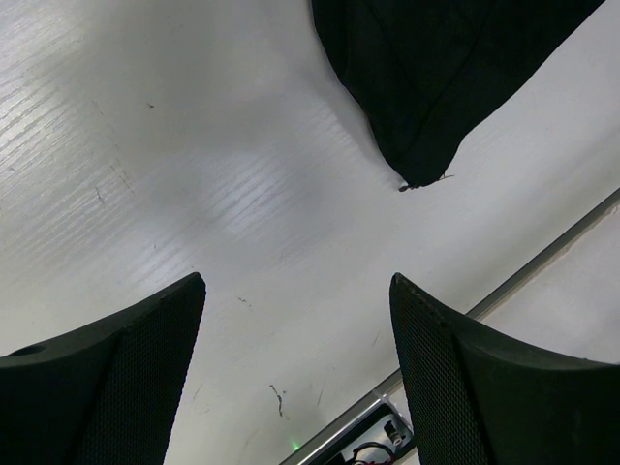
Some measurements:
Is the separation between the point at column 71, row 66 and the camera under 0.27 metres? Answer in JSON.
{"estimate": true}
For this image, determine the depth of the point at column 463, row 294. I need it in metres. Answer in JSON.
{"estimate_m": 0.331}
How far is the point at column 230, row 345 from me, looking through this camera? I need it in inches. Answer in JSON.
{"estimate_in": 9.9}
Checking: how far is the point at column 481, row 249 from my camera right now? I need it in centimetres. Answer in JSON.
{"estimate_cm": 31.3}
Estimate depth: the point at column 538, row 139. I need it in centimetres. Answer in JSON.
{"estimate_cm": 28.3}
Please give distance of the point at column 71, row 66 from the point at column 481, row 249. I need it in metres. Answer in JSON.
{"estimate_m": 0.299}
